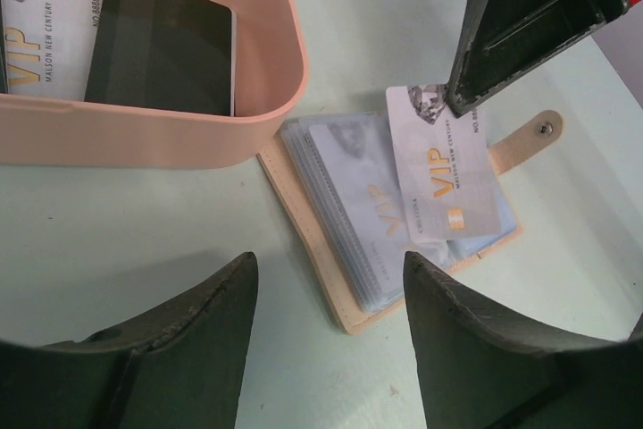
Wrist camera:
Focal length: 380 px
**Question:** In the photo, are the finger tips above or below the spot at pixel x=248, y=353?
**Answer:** In the photo, the finger tips are above the spot at pixel x=248, y=353.

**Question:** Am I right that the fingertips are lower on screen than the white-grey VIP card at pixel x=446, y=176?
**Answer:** Yep.

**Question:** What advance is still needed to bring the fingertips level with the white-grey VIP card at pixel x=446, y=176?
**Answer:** Looks like 6.9 cm.

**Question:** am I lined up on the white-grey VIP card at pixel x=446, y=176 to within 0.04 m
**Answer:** Nope.

